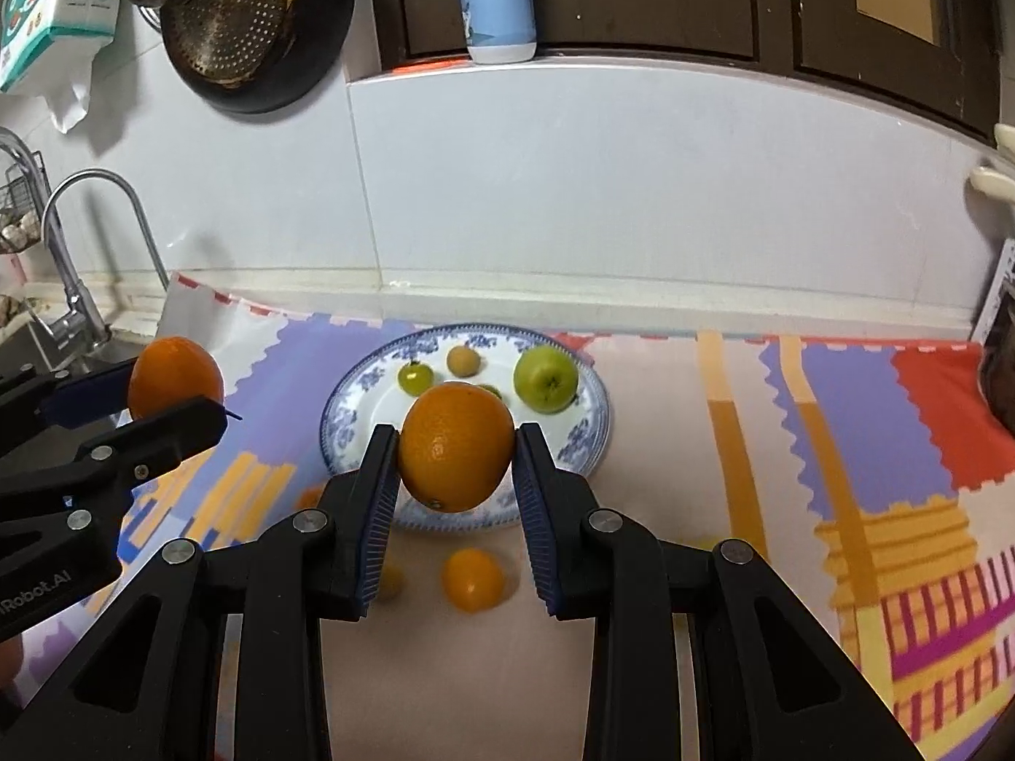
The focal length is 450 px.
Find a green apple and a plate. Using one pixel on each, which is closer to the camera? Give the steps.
Green apple: at (544, 371), depth ≈ 31.5 cm
Plate: at (370, 397), depth ≈ 36.1 cm
Compare the depths: 31.5 < 36.1
Answer: green apple
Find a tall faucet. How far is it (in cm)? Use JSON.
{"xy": [83, 318], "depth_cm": 50.5}
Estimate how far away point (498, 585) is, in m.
0.20
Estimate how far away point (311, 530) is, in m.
0.07
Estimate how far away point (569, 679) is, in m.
0.17
